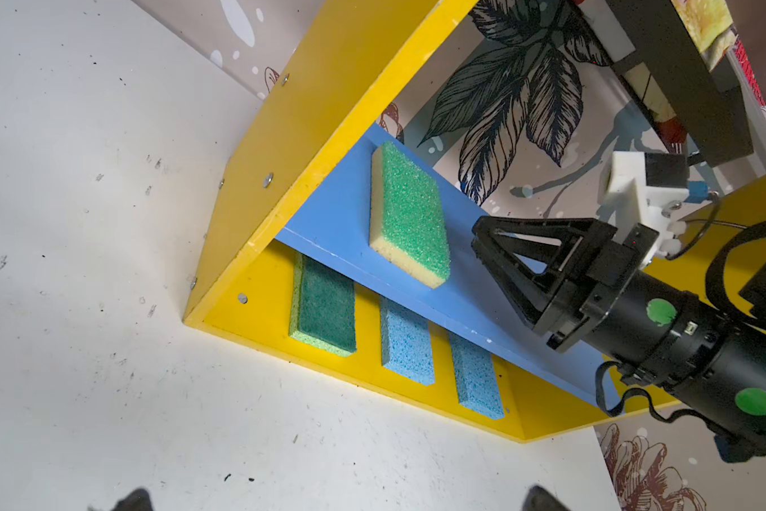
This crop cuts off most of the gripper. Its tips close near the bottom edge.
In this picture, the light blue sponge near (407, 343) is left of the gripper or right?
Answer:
Right
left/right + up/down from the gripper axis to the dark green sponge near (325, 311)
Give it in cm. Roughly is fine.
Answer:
1 centimeter to the left; 11 centimeters down
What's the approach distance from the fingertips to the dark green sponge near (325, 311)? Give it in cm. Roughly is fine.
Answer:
About 27 centimeters
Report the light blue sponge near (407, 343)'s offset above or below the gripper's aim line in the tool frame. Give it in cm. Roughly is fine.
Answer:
17 centimeters down
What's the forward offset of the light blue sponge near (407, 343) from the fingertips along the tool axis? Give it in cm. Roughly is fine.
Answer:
About 32 centimeters
